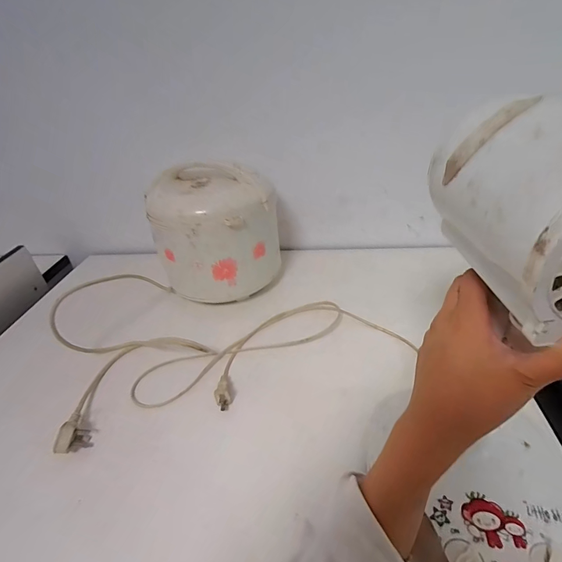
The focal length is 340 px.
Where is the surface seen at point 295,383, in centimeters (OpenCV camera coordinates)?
(2.0, 14.6, 48.5)

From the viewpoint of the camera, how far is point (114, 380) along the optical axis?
1.663ft

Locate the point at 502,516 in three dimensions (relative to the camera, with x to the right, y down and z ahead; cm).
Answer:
(19.1, 20.3, 29.2)

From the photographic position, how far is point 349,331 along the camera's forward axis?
54.0 centimetres

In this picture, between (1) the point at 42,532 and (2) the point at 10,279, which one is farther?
(2) the point at 10,279

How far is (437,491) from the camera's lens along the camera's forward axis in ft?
1.024

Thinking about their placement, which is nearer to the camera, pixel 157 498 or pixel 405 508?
pixel 405 508

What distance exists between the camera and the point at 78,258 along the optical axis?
86.5 cm

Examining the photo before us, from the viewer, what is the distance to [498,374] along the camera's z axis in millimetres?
207

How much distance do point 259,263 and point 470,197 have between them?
0.423 metres

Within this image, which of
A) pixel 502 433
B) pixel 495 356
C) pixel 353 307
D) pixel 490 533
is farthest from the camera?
pixel 353 307

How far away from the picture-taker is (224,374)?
494mm

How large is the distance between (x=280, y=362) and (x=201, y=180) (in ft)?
1.094

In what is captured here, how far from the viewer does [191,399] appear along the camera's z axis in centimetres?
47.4

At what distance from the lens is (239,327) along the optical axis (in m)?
0.659

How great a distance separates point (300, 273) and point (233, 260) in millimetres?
185

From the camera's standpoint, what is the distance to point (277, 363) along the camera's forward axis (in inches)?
20.16

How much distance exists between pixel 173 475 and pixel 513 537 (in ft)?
1.119

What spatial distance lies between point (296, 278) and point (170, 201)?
283 mm

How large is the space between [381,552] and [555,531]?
0.616 ft

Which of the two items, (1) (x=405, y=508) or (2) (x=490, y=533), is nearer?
(1) (x=405, y=508)

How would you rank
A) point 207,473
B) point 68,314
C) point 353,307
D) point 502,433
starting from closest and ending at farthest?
point 502,433, point 207,473, point 68,314, point 353,307

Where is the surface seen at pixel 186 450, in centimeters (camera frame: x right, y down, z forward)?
(-11.8, 21.0, 42.2)
